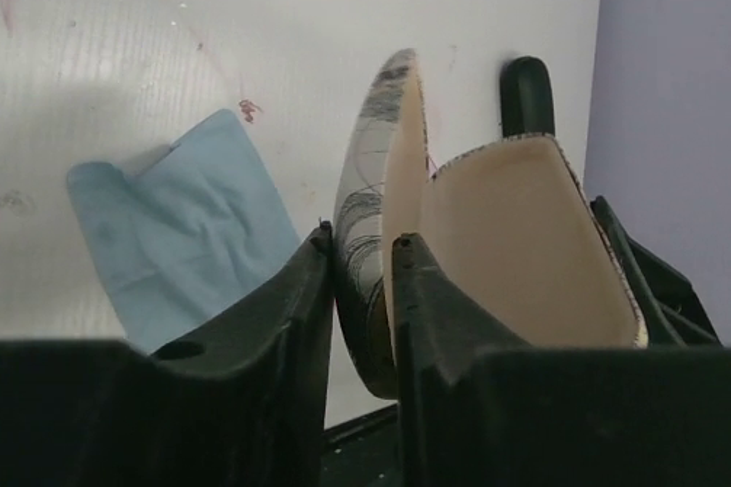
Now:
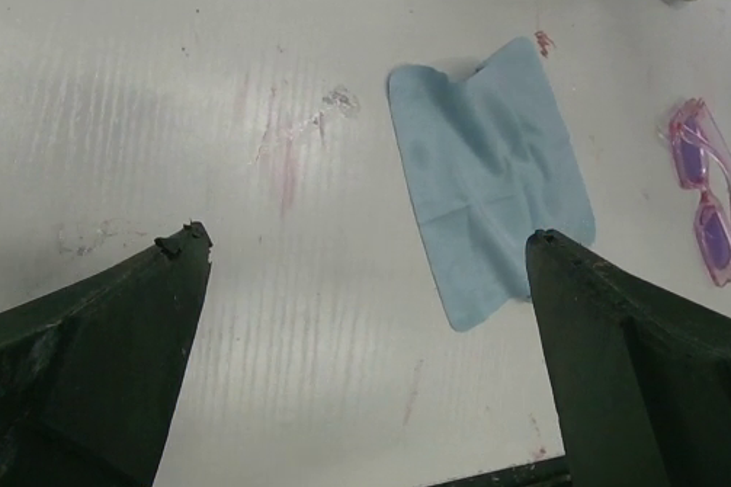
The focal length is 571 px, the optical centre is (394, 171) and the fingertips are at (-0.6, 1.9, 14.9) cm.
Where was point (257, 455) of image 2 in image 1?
out of view
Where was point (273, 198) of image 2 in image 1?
out of view
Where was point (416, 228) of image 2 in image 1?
[106, 298]
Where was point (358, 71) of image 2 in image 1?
[31, 175]
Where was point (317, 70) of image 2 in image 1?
out of view
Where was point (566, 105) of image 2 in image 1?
[272, 162]
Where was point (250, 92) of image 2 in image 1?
out of view
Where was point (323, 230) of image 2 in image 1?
out of view
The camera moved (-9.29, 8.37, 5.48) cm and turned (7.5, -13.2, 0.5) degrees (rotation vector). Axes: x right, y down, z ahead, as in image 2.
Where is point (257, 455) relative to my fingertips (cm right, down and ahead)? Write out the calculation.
Same point in image 1: out of view, so can't triangulate
Depth by eye ≈ 21.5 cm
Right of the camera = (x - centre x) * depth / focal length = (257 - 394) * 21.5 / 571 = -5.2 cm
Down from the camera = (y - centre y) * depth / focal length = (455 - 171) * 21.5 / 571 = 10.7 cm
Offset = (right, down, depth) - fingertips = (-5.2, 10.7, 21.5) - (-0.6, 1.9, 14.9) = (-4.6, 8.8, 6.6) cm
Between the fingers? no
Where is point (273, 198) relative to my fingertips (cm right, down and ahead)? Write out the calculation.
Same point in image 1: out of view, so can't triangulate
Depth by eye ≈ 22.2 cm
Right of the camera = (x - centre x) * depth / focal length = (273 - 394) * 22.2 / 571 = -4.7 cm
Down from the camera = (y - centre y) * depth / focal length = (198 - 171) * 22.2 / 571 = 1.0 cm
Offset = (right, down, depth) - fingertips = (-4.7, 1.0, 22.2) - (-0.6, 1.9, 14.9) = (-4.1, -0.9, 7.3) cm
Between the fingers? no
